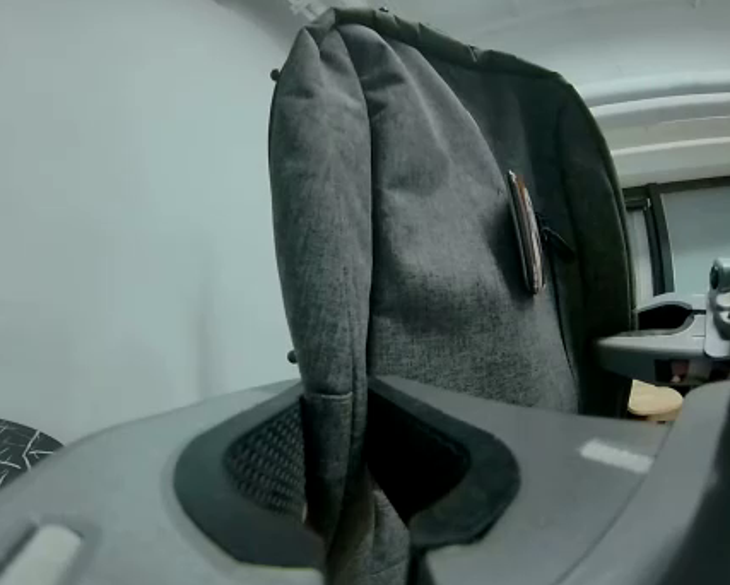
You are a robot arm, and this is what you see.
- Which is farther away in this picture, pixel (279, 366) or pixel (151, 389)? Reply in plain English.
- My answer is pixel (279, 366).
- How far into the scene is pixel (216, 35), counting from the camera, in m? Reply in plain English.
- Looks like 0.752 m.
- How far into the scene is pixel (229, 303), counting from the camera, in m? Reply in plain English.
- Estimated at 0.986 m.
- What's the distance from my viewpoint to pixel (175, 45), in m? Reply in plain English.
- Roughly 0.614 m from the viewpoint.
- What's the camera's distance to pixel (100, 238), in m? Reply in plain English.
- Roughly 0.562 m.
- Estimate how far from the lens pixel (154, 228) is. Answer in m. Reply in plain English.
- Its depth is about 0.713 m.
